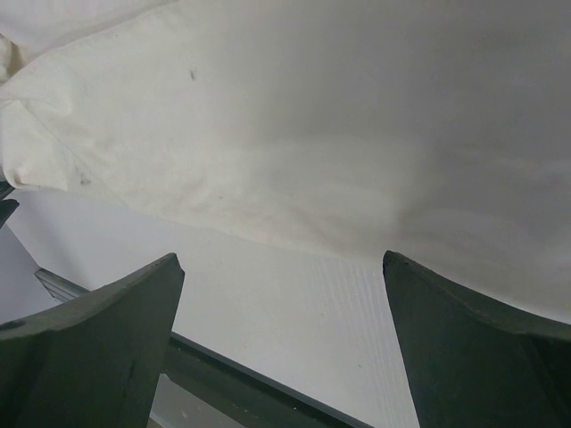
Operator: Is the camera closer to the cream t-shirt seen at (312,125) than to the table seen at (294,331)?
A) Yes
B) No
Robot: A) Yes
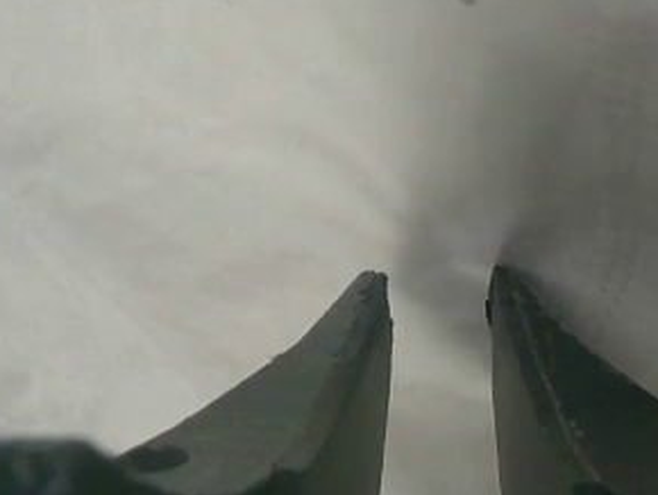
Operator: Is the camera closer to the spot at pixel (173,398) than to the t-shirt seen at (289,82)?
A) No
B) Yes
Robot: A) No
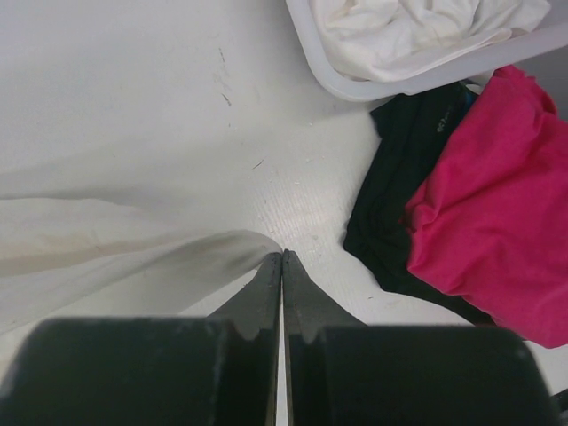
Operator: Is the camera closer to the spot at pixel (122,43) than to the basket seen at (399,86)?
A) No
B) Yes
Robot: A) No
